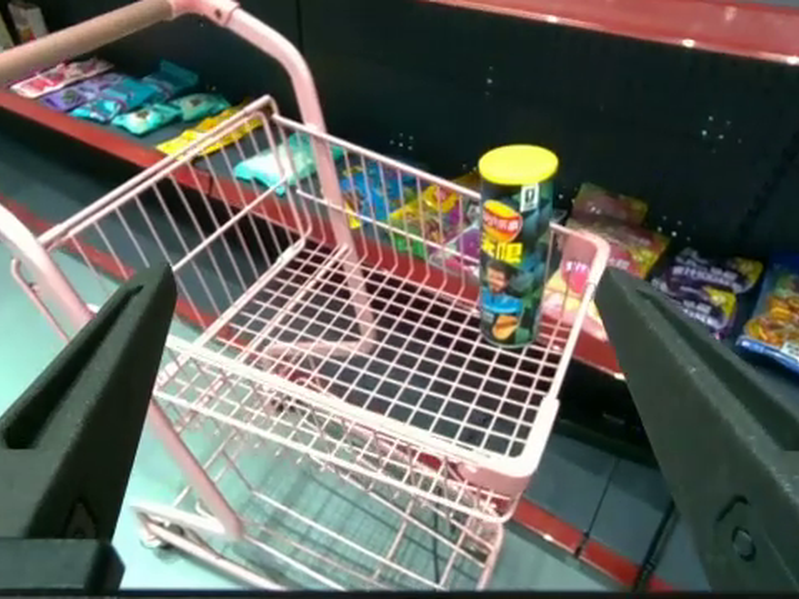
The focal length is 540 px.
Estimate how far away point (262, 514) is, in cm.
108.9
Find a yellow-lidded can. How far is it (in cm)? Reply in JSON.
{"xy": [516, 247], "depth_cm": 52.2}
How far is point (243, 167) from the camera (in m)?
1.017
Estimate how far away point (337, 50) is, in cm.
104.4
